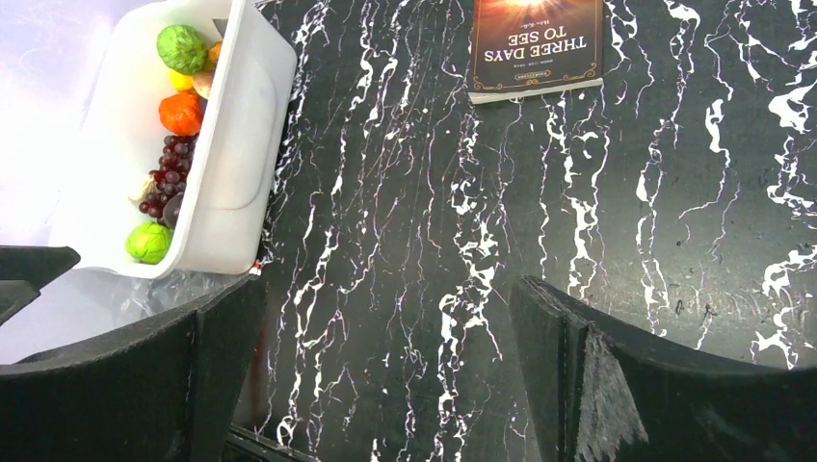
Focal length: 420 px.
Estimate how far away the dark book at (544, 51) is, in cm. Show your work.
True span ~ 14.5 cm
Opposite edges: (472, 51), (601, 51)
Span in pixels = 601 - 472 = 129 px
Depth = focal length * true span / span in pixels = 420 * 14.5 / 129 = 47.2 cm
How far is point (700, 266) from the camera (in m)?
0.36
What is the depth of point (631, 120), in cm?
41.6
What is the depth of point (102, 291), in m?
0.72
